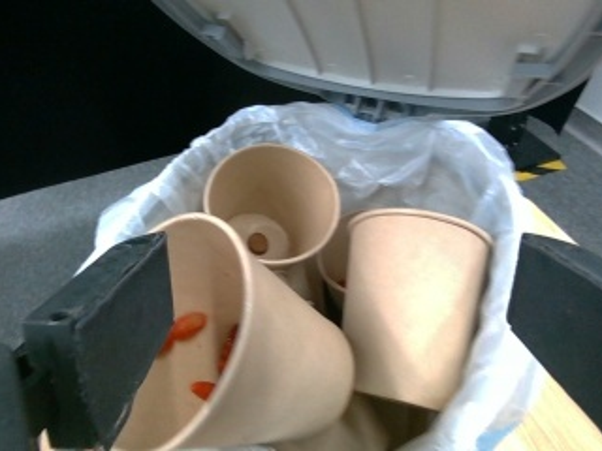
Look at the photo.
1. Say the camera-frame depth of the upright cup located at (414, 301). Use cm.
17.5 cm.
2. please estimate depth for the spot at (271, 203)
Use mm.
272 mm.
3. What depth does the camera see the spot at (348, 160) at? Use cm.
25.5 cm.
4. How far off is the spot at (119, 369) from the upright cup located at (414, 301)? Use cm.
13.1 cm.
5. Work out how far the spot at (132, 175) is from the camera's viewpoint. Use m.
1.567 m.
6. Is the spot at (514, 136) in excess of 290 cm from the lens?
No.
